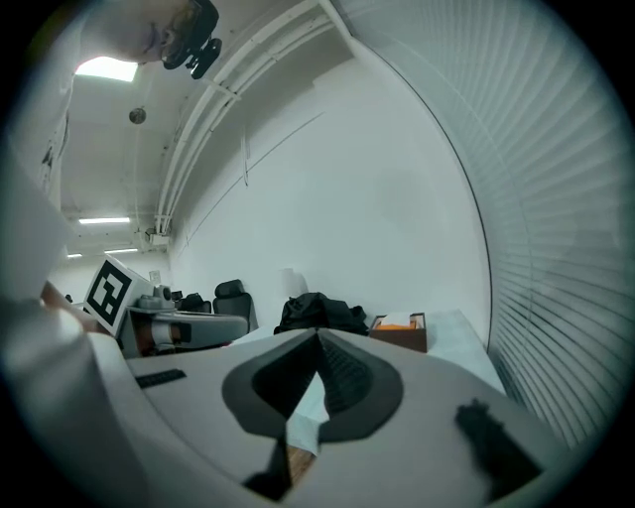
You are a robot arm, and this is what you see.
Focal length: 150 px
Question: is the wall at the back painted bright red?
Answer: No, the back wall is white.

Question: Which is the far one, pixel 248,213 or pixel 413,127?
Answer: pixel 248,213

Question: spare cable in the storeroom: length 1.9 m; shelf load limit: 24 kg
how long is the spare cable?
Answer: 1.9 m

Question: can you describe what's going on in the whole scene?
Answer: A wide fisheye view looks over a pale surface with dark gripper jaws in the middle, in a room with white walls. There's a black heap and a brown box with something orange in it further back, with an office chair and a black-and-white marker to the left. Blinds run down the right side and ceiling lights are on at the upper left.

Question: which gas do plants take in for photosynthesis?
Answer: carbon dioxide

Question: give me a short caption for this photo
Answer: A fisheye view past a dark gripper in a white room with blinds along one side.

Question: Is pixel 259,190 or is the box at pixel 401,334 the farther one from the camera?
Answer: pixel 259,190

